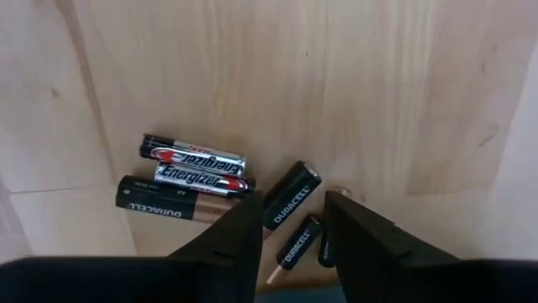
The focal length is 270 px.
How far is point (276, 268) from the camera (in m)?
0.149
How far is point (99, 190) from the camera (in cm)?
12.3
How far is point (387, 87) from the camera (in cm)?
11.9
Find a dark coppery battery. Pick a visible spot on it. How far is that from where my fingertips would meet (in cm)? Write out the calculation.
Where the fingertips would meet: at (296, 199), depth ~ 10.9 cm
Dark coppery battery: at (145, 196), depth ~ 11.5 cm
Forward = object depth - fingertip depth = 11.5 - 10.9 = 0.6 cm
Right of the fingertips ~ -6.4 cm
Down from the fingertips ~ 0.0 cm
Straight-line distance = sqrt(forward**2 + right**2 + down**2) = sqrt(0.6**2 + (-6.4)**2 + 0.0**2) = 6.4 cm
